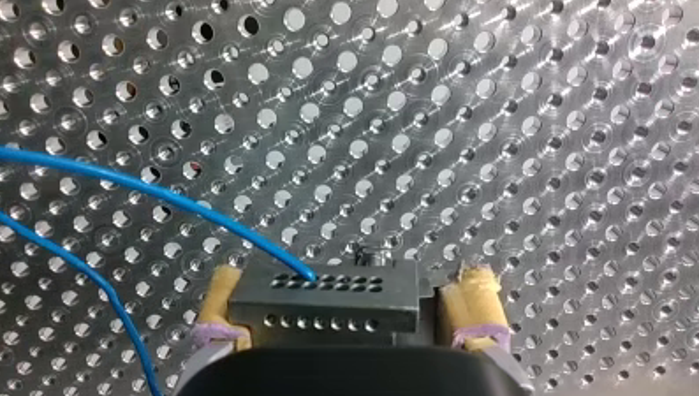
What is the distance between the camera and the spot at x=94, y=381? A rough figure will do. approximately 291 mm
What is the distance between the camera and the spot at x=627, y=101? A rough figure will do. approximately 253 mm
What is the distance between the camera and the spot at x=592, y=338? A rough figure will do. approximately 300 mm
